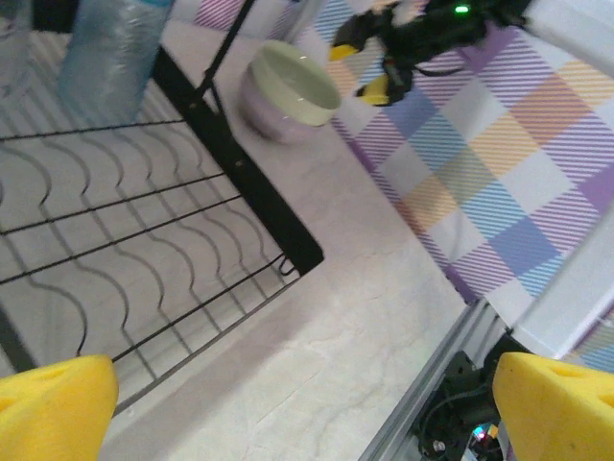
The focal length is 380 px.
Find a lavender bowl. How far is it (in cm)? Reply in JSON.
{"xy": [275, 125], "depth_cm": 57.2}
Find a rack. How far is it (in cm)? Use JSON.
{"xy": [148, 237], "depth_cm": 37.0}
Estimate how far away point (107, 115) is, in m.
0.402
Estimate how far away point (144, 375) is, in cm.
30.9
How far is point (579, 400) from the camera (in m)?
0.066
